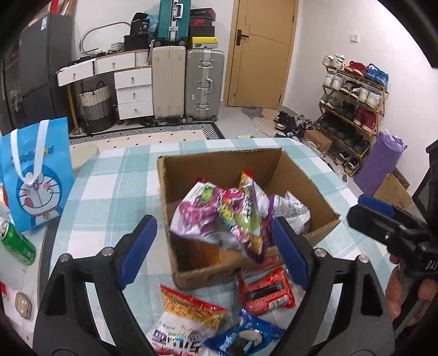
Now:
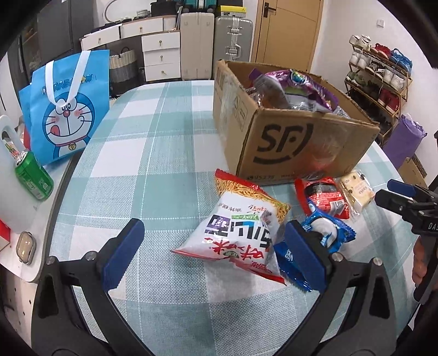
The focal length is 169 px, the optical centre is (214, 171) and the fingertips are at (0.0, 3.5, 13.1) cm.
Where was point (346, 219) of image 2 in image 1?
[290, 308]
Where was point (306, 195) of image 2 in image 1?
[244, 300]
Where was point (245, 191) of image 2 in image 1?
[180, 312]
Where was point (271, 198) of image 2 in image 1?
[203, 315]
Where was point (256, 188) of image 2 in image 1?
[193, 302]
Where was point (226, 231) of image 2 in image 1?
[165, 342]
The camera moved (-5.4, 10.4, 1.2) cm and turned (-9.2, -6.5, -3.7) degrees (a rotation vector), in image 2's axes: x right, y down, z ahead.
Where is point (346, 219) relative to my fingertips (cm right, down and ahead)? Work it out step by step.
Same point in image 1: (290, 308)
Lens distortion: too large to triangulate
Estimated depth ≈ 15.3 cm
Right of the camera ≈ 16.2 cm
Down from the camera ≈ 5.8 cm
Offset = (right, down, depth) - fingertips = (16.2, 5.8, 15.3) - (0.0, 3.5, 13.1) = (16.2, 2.3, 2.2) cm
Would closing now pinch that exact spot? no
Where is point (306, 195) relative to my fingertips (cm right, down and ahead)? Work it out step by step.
Same point in image 1: (244, 300)
Lens distortion: too large to triangulate
Estimated depth ≈ 16.4 cm
Right of the camera ≈ 10.1 cm
Down from the camera ≈ 2.6 cm
Offset = (right, down, depth) - fingertips = (10.1, 2.6, 16.4) - (0.0, 3.5, 13.1) = (10.1, -0.9, 3.3) cm
Would closing now pinch that exact spot? no
